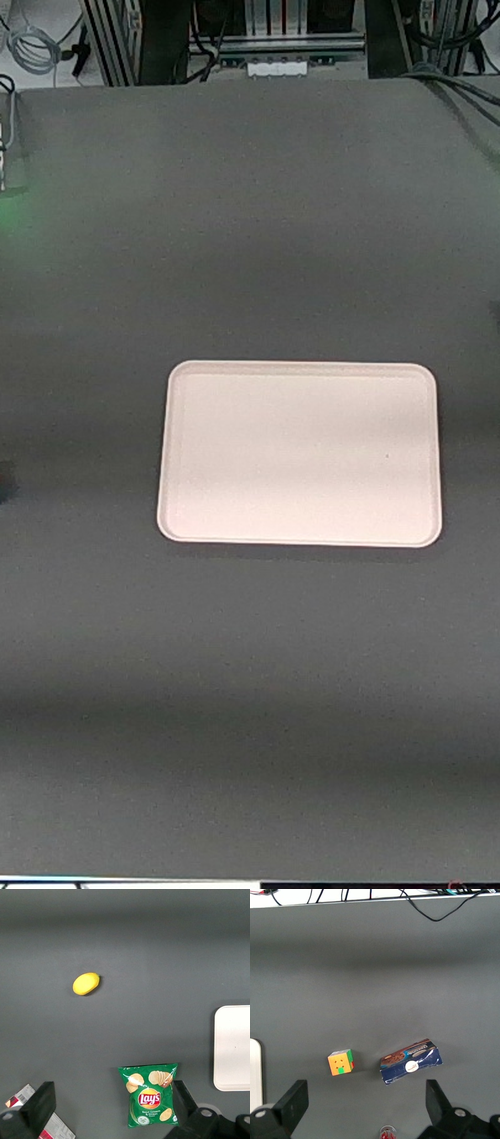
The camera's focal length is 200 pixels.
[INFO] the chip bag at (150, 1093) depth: 21.5in
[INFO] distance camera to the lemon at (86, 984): 21.8in
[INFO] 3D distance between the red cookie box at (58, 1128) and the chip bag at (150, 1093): 12.2in
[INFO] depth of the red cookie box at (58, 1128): 23.9in
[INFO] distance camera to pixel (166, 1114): 22.4in
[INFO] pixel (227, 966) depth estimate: 22.2in
